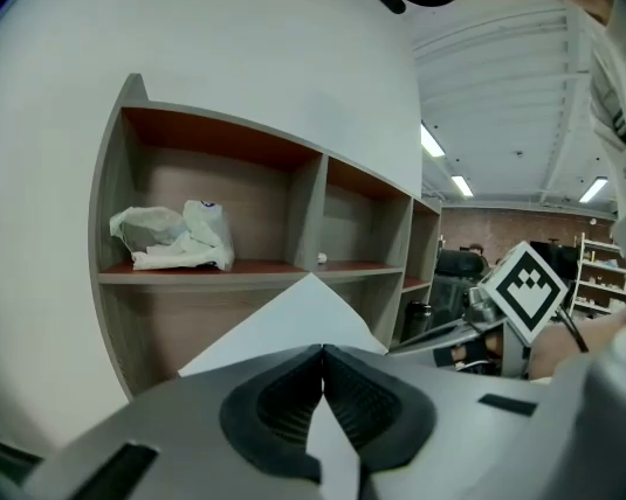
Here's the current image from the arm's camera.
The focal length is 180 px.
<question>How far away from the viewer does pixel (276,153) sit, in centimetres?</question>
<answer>29.4 centimetres</answer>
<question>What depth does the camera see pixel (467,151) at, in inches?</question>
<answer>82.3 inches</answer>
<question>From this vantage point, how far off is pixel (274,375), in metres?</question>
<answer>0.066 metres</answer>
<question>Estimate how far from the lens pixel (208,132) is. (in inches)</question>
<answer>8.7 inches</answer>
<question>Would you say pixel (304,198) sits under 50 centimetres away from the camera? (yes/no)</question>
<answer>yes</answer>
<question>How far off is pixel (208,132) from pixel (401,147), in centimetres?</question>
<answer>70.0 centimetres</answer>
